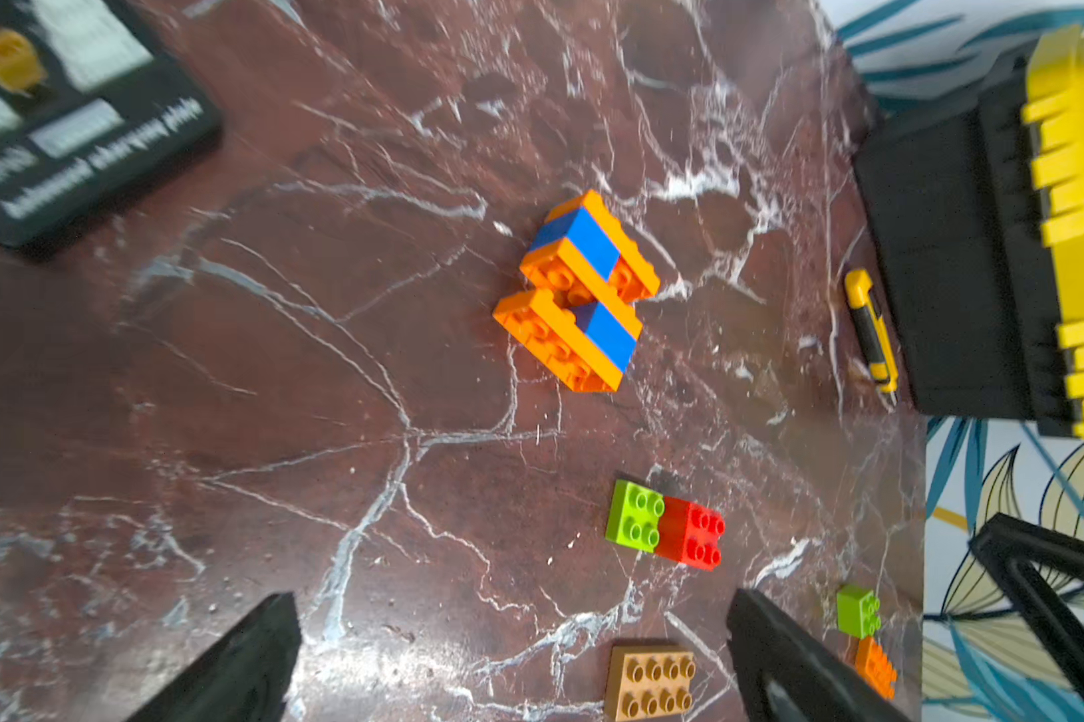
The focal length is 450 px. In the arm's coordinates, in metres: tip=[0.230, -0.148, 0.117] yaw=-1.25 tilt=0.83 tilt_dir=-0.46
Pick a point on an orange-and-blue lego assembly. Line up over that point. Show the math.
Orange-and-blue lego assembly: at (580, 291)
Spot straight below the gripper: (354, 514)
Error right in the picture ≈ 0.101 m
Error up in the picture ≈ 0.092 m
Picture right, in the arm's axes = (cos(yaw), sin(yaw)) = (cos(-1.25), sin(-1.25)) = (0.315, -0.949)
Picture up, in the arm's axes = (-sin(yaw), cos(yaw)) = (0.949, 0.315)
Move = error right * picture right + error up * picture up = 0.101 * (0.315, -0.949) + 0.092 * (0.949, 0.315) = (0.119, -0.067) m
New position = tip + move = (0.230, -0.148) + (0.119, -0.067) = (0.349, -0.215) m
Distance to move = sqrt(0.119^2 + (-0.067)^2) = 0.137 m
Already lined up (within 0.02 m)? 0.137 >= 0.02, so no
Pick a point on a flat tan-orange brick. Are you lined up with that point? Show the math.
Flat tan-orange brick: at (652, 682)
Spot straight below the gripper: (354, 514)
Error right in the picture ≈ 0.165 m
Error up in the picture ≈ -0.110 m
Picture right, in the arm's axes = (cos(yaw), sin(yaw)) = (cos(-1.25), sin(-1.25)) = (0.315, -0.949)
Picture up, in the arm's axes = (-sin(yaw), cos(yaw)) = (0.949, 0.315)
Move = error right * picture right + error up * picture up = 0.165 * (0.315, -0.949) + (-0.110) * (0.949, 0.315) = (-0.052, -0.191) m
New position = tip + move = (0.230, -0.148) + (-0.052, -0.191) = (0.178, -0.339) m
Distance to move = sqrt((-0.052)^2 + (-0.191)^2) = 0.198 m
Lined up (within 0.02 m)? 0.198 >= 0.02, so no
